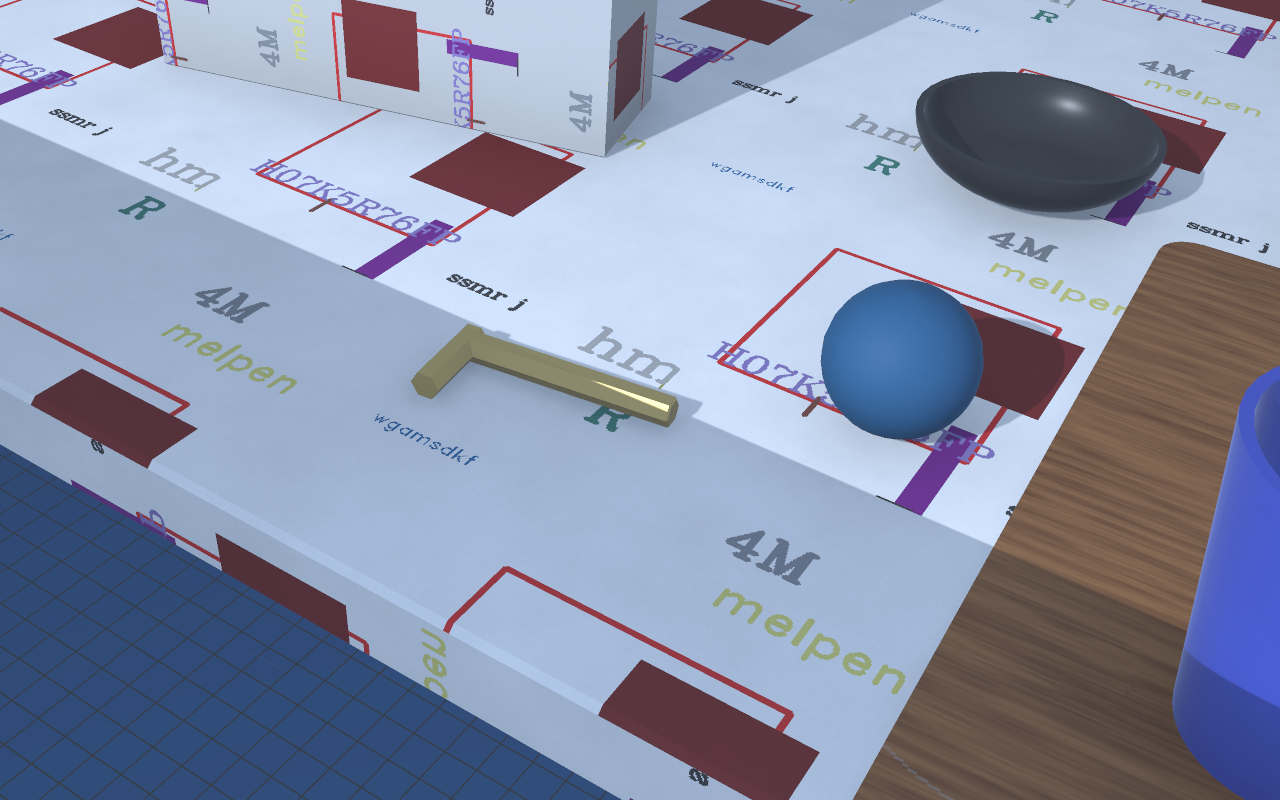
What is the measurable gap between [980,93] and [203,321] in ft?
1.039

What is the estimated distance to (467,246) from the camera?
0.468 m

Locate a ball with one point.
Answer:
(902, 359)

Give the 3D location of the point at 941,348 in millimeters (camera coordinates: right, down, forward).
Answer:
(82, -14, 369)

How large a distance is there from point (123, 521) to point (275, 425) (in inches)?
35.72

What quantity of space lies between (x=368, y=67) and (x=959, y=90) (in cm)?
23.5

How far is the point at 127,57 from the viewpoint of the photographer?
0.571 meters

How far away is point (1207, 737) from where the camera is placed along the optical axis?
304mm

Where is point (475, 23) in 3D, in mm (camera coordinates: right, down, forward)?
(-62, -141, 509)

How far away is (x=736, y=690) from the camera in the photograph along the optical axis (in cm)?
32.0

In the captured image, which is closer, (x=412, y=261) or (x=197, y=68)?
(x=412, y=261)

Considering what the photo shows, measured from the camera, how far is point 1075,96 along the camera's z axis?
1.792 ft

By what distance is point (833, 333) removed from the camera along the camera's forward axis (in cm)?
38.3

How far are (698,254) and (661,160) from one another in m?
0.069

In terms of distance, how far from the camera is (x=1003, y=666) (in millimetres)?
330

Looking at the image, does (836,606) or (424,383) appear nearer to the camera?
(836,606)

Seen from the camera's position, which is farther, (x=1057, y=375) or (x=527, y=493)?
(x=1057, y=375)

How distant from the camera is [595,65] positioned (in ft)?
1.650
